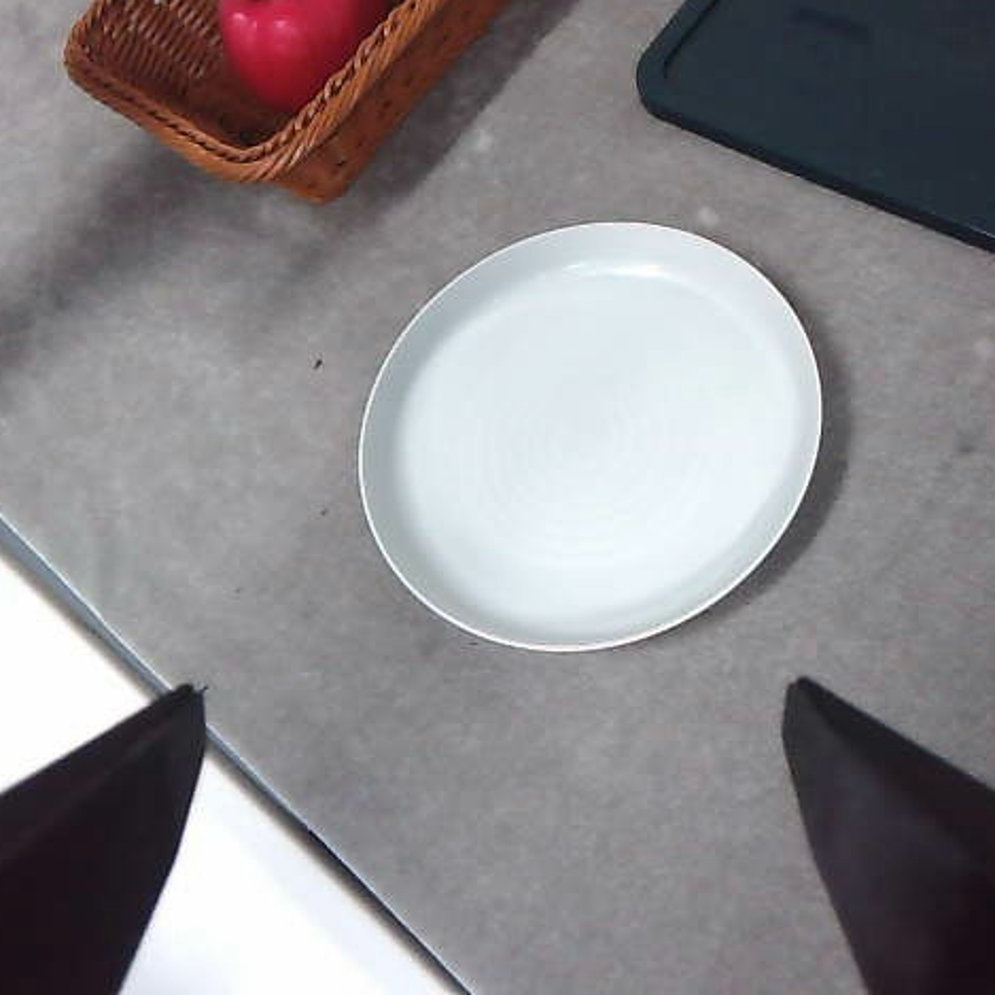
Question: Estimate the gripper-frame move that brings the fingertips to the tomato.
Answer: Left: 3.8 inches / up: 4.3 inches / forward: 15.9 inches.

Question: Is the plate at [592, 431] leftward or rightward of the gripper?
Answer: Right.

Question: How far in the gripper's pointing direction does the plate lie beyond the fingertips?
Answer: 10.5 inches.

